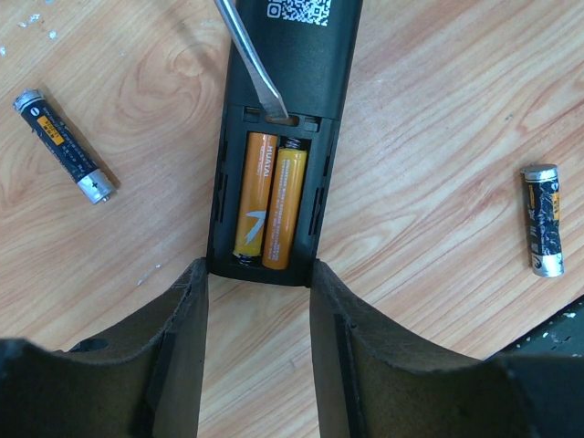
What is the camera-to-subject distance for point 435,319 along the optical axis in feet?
0.538

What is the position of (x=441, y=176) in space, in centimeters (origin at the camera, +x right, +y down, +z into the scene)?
(5.5, -1.6, 15.1)

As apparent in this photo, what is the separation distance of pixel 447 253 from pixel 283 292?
0.216 feet

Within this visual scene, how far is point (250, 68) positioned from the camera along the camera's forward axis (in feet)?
0.402

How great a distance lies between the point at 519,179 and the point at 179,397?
14.1 centimetres

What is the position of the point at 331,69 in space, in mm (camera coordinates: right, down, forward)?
(12, -47, 125)

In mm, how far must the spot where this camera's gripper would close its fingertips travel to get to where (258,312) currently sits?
20

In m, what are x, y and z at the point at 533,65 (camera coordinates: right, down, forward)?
(0.085, -0.054, 0.145)

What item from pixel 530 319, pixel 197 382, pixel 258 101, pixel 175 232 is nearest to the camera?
pixel 197 382

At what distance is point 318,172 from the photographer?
133 mm

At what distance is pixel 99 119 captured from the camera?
5.30 inches

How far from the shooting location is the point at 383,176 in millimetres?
149

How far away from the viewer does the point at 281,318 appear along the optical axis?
0.158 metres

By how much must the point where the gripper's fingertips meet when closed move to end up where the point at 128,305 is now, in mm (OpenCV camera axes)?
(-53, 15, 2)

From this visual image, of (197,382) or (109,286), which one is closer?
(197,382)

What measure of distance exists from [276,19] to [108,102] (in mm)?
64

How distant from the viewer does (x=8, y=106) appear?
131 millimetres

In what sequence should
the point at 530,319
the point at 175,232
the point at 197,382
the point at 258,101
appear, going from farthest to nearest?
the point at 530,319 > the point at 175,232 > the point at 258,101 > the point at 197,382

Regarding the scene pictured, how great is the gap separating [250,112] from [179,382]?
8.5 centimetres

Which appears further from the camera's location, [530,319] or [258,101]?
[530,319]

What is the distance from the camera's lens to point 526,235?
0.523 feet

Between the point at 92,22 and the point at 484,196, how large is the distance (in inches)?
6.03

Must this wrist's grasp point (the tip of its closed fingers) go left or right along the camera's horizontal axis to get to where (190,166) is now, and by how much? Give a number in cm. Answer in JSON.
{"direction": "left", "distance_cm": 2.5}

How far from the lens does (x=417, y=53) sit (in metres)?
0.140

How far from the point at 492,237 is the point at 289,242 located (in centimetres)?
8.1

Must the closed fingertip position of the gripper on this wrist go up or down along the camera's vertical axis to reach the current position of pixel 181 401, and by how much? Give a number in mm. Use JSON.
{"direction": "down", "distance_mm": 20}
